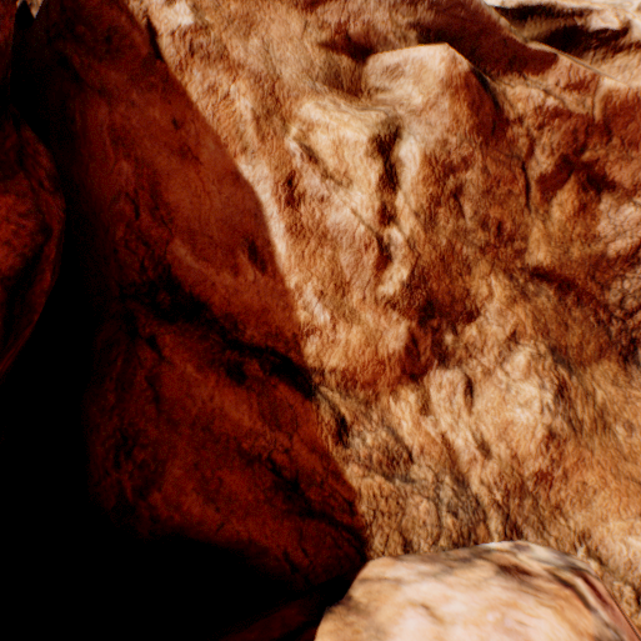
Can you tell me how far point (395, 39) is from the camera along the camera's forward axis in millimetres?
5777

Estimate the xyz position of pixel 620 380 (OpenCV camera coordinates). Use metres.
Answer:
(5.11, 1.00, 6.92)

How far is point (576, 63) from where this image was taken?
5.96 metres

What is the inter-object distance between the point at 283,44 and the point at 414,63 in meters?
1.94

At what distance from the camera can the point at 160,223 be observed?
16.0 feet

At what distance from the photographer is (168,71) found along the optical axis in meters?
4.87

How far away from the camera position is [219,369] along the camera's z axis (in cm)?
479

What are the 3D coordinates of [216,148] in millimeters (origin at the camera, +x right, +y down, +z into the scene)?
(-1374, -2286, 5111)

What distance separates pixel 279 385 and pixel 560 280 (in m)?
4.91

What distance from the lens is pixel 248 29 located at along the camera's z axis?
5.35m

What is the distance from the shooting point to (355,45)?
5.82 meters

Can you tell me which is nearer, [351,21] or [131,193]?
[131,193]

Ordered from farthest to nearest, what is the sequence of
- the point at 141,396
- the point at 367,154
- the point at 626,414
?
the point at 626,414
the point at 367,154
the point at 141,396

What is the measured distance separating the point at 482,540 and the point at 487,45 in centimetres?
723

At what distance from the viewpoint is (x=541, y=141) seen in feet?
20.1

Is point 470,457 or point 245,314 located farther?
point 470,457

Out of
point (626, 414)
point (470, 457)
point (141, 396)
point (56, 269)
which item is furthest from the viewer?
point (626, 414)

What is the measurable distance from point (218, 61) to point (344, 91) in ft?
6.27

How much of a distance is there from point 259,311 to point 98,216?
239cm

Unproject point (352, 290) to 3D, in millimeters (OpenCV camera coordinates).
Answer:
(442, -427, 5471)

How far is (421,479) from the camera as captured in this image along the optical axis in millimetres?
5644

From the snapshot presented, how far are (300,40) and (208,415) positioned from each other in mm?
5427

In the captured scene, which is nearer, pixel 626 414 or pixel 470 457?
pixel 470 457
